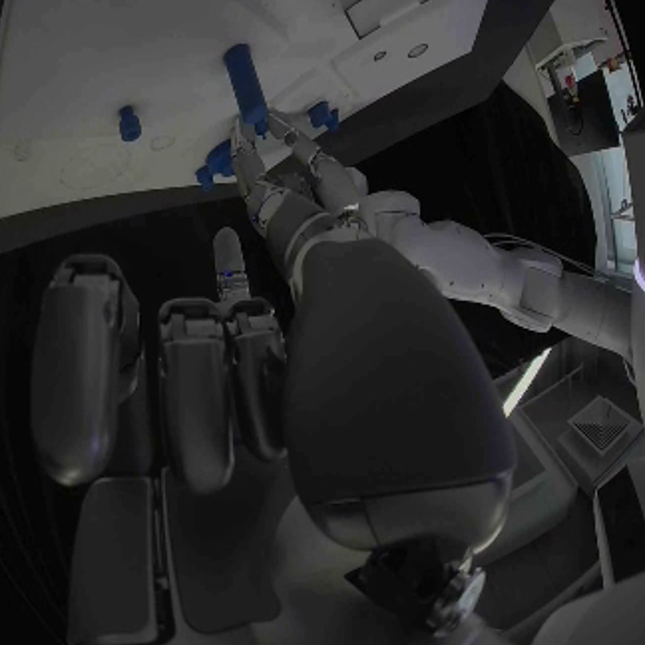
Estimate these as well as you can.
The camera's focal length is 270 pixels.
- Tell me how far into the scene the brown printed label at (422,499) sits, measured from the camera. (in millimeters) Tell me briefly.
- I don't see a brown printed label.
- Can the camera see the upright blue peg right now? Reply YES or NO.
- YES
